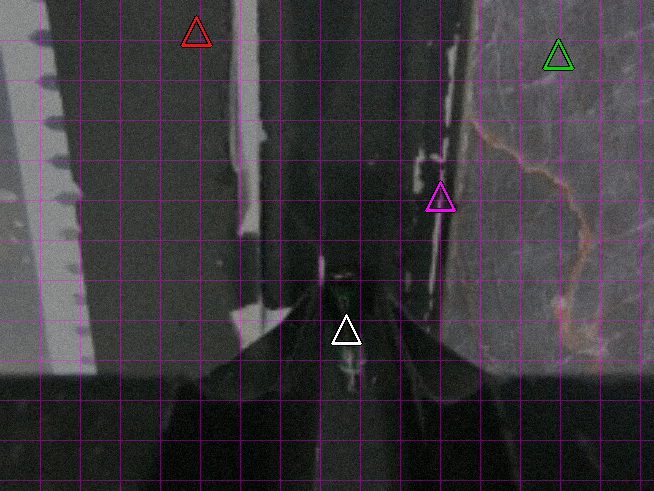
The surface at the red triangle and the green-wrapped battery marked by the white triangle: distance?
approximately 99 millimeters
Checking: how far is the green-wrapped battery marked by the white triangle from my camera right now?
approximately 146 millimeters
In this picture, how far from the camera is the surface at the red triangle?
approximately 123 millimeters
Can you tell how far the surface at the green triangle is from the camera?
approximately 133 millimeters
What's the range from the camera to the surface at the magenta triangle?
approximately 143 millimeters
